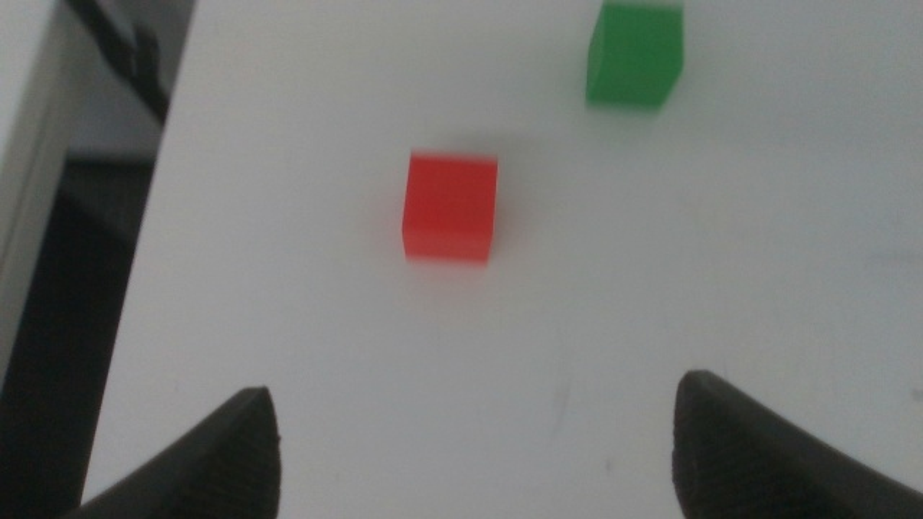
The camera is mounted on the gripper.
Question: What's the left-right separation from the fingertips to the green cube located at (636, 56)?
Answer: For the fingers to line up with the green cube located at (636, 56), the hand should shift 10.0cm right.

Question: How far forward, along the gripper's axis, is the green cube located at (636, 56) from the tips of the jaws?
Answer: Only counting the approach direction, the green cube located at (636, 56) is forward of the fingertip plane by 30.1cm.

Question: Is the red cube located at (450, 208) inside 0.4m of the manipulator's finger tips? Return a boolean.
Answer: True

